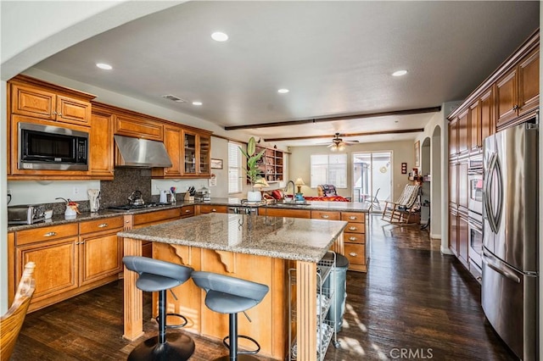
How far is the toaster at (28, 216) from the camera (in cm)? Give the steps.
Endpoints: (7, 215), (44, 214)
True span ≈ 36.5 cm
Span in pixels = √((44 − 7)² + (215 − 214)²) = 37 px
Focal length ≈ 270 px
Distance from the camera = focal length × true span / span in pixels = 270 × 36.5 / 37 = 266.4 cm
